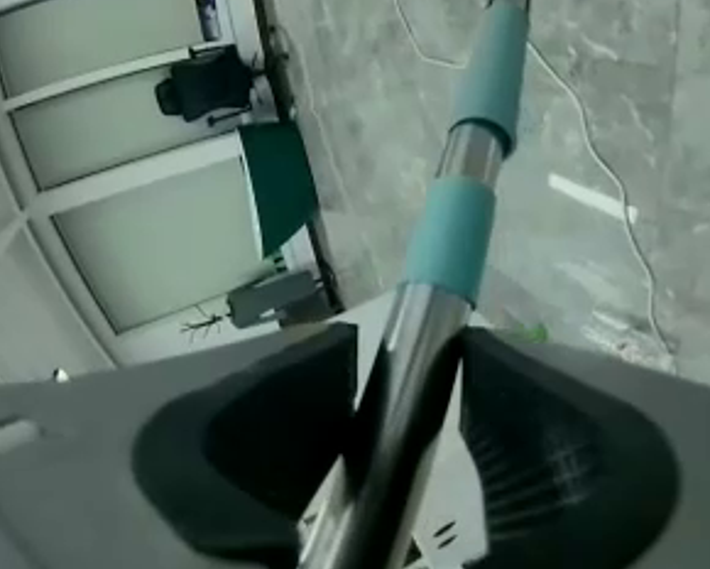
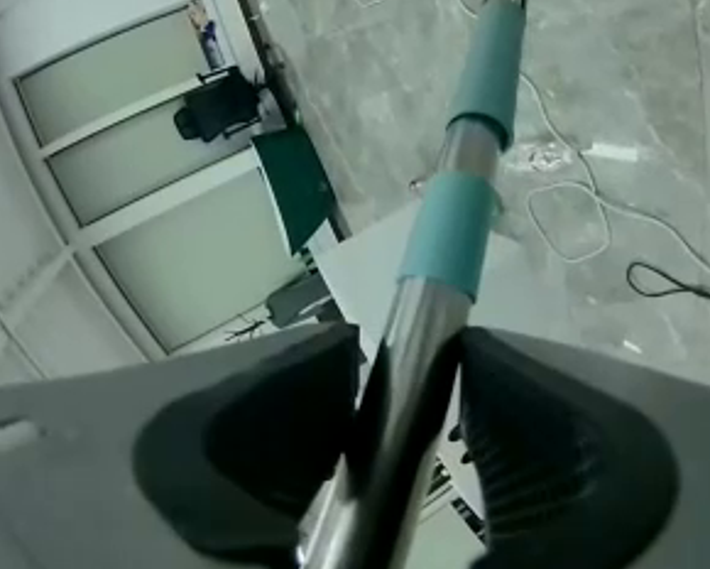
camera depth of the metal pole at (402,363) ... 0.4 feet
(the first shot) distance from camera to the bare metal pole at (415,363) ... 0.3 feet
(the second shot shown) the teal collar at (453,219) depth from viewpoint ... 0.4 feet
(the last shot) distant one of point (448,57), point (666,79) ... point (448,57)
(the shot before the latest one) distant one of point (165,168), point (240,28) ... point (165,168)
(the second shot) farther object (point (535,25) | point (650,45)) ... point (535,25)
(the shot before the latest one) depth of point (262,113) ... 10.1 feet
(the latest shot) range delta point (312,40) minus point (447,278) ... 5.7 feet
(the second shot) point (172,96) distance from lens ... 10.5 feet
